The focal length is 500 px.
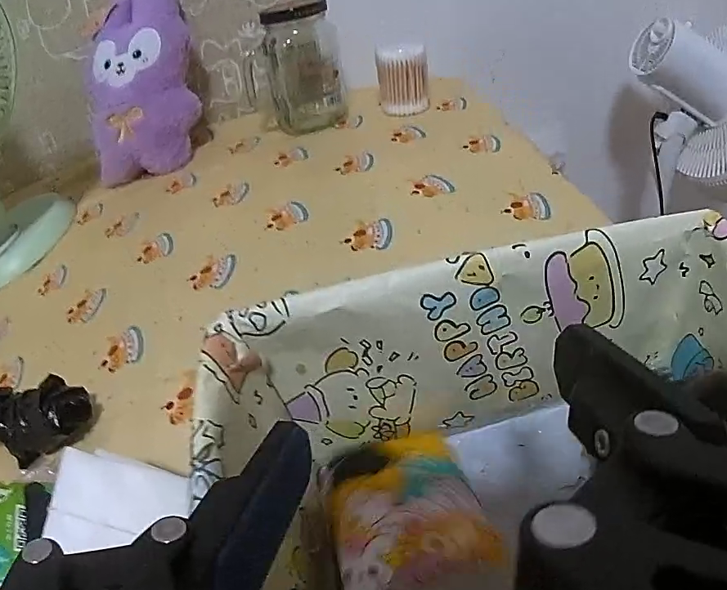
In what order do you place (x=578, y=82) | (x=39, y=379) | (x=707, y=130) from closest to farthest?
(x=39, y=379)
(x=707, y=130)
(x=578, y=82)

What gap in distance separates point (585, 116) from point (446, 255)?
540mm

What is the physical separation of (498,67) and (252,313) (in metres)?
0.62

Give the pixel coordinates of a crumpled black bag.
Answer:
[26, 415]

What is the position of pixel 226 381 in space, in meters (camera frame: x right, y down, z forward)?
(-0.042, 0.025, 0.147)

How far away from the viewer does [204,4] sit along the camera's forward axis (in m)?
0.53

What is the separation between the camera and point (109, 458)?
19.3cm

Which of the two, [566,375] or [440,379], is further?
[440,379]

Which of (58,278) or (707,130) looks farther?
(707,130)

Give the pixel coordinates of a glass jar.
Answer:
[304, 68]

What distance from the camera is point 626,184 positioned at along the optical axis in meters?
0.80

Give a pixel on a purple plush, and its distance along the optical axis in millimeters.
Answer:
[141,84], 477 millimeters

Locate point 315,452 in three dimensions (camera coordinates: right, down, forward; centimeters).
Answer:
(-2.1, 6.3, 19.9)

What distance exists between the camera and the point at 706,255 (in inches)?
6.48

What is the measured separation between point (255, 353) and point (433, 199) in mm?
257

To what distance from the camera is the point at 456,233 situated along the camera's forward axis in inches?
13.59

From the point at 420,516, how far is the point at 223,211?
1.129 feet

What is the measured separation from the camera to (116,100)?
0.48 m

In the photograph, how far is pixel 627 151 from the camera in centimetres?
75.5

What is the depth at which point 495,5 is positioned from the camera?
1.900 ft

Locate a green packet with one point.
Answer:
(6, 529)
